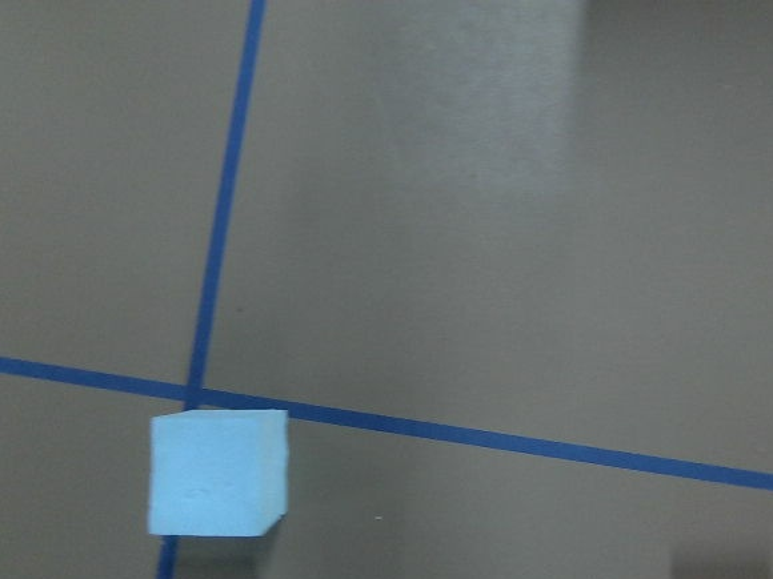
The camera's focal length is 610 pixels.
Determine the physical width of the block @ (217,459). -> Roughly 7.7 centimeters
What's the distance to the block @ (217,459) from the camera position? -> Roughly 34.8 centimeters
